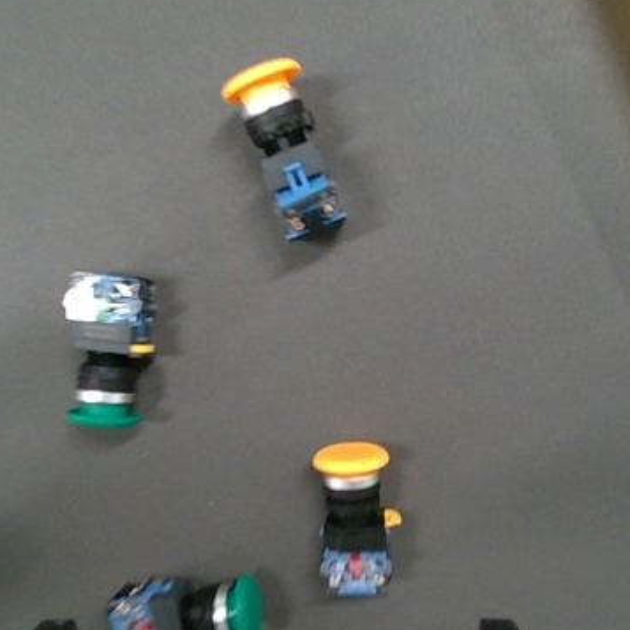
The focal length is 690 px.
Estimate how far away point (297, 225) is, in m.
0.324
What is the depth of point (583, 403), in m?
0.361
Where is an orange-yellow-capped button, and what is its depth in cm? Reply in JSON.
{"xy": [346, 457], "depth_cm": 34.8}
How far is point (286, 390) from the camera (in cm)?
36.8
